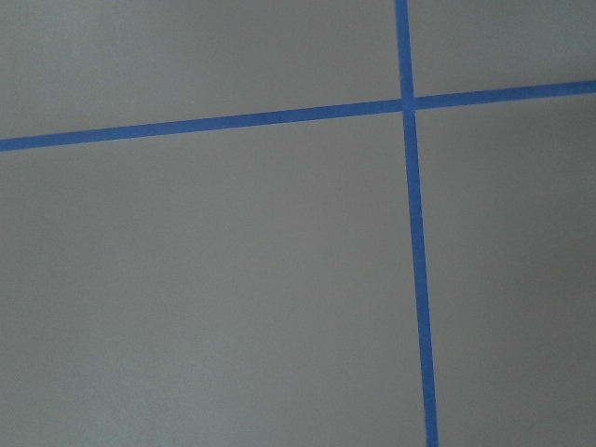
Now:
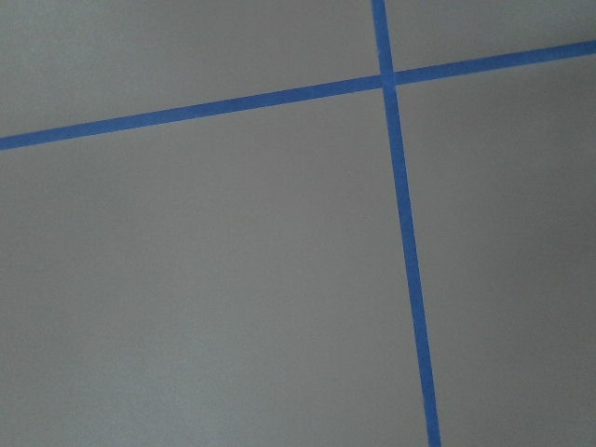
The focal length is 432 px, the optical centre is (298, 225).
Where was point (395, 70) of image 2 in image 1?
[415, 95]
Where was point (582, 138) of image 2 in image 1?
[589, 170]
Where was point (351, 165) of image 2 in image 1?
[368, 182]
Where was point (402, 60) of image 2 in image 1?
[423, 87]
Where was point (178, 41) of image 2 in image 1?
[210, 55]
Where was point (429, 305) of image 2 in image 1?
[435, 322]
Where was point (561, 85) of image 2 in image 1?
[571, 119]
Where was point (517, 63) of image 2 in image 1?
[531, 96]
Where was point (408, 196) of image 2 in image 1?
[421, 215]
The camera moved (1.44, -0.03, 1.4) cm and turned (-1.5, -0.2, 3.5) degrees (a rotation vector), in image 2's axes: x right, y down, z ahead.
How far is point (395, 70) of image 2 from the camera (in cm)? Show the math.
Match in image 1: (415, 95)
Lens distortion: small
With the camera's turn undone = (415, 95) rotated by (1.5, 0.2, -3.5) degrees = (409, 75)
Parallax in x = 409 - 395 = 14 px
Pixels from centre = 409 - 298 = 111 px
Depth = (focal length · move right - pixels from centre · move ahead) / parallax = (432 · 1.44 - 111 · 1.4) / 14 = (622.08 - 155.4) / 14 = 466.68 / 14 = 33.3 cm
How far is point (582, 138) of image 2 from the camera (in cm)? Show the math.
Match in image 1: (589, 170)
Lens distortion: small
With the camera's turn undone = (589, 170) rotated by (1.5, 0.2, -3.5) degrees = (588, 140)
Parallax in x = 588 - 582 = 6 px, too small to triangulate
Depth by eye ≈ 32.2 cm
